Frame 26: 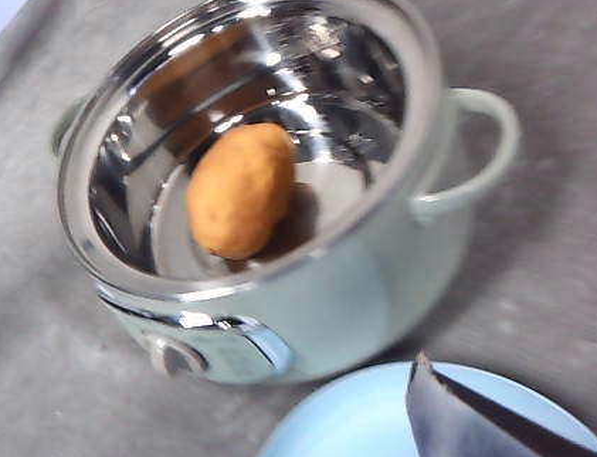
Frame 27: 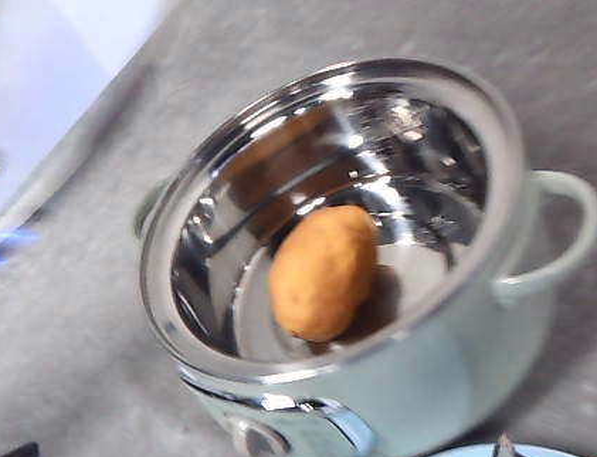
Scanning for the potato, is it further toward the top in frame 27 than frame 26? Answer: No
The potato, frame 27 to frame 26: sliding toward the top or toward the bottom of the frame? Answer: Toward the top
